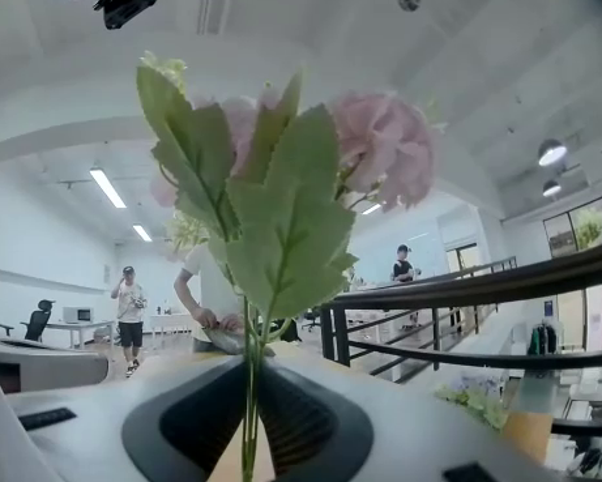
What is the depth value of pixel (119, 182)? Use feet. around 7.9 feet
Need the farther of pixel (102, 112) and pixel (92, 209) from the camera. pixel (92, 209)
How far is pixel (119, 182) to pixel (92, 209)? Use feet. around 4.6 feet
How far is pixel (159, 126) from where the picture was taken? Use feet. around 0.3 feet
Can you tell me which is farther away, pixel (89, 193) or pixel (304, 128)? pixel (89, 193)
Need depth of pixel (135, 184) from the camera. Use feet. around 8.7 feet
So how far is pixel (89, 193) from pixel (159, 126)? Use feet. around 14.7 feet
